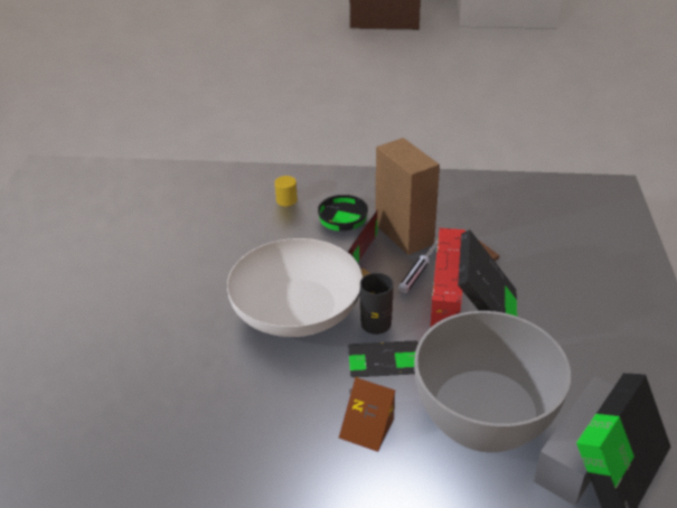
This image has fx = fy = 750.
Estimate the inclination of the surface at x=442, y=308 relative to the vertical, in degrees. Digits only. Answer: 0
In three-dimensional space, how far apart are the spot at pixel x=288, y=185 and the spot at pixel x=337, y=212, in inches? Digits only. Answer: 3
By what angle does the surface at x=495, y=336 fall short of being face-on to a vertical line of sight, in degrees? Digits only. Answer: 76
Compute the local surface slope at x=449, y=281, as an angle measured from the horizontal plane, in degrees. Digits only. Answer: 0
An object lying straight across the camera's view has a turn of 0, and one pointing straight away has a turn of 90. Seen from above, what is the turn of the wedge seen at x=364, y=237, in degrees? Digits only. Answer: 65
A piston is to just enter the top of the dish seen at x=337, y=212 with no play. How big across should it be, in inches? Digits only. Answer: 3
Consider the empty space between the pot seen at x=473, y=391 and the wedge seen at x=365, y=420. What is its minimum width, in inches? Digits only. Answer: 1
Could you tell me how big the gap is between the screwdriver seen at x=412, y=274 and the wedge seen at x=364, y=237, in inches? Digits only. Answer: 3
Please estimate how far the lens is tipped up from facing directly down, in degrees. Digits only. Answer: 51
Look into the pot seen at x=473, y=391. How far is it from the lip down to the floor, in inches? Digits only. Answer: 3
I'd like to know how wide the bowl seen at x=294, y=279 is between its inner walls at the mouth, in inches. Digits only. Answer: 7
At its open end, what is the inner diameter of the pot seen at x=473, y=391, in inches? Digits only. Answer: 6
